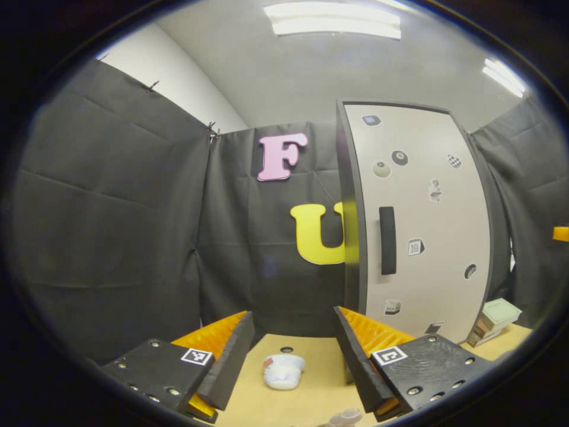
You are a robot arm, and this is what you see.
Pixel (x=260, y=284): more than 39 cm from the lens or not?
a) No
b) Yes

b

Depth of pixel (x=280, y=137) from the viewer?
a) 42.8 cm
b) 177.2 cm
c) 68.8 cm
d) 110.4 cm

d

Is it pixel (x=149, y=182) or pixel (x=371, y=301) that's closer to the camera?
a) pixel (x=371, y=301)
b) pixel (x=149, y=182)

a

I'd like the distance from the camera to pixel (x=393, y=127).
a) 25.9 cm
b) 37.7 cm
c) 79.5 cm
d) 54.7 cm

b

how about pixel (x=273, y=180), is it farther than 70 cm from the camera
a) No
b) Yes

b

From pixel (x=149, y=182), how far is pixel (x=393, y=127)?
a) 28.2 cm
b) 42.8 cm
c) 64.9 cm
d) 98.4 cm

d

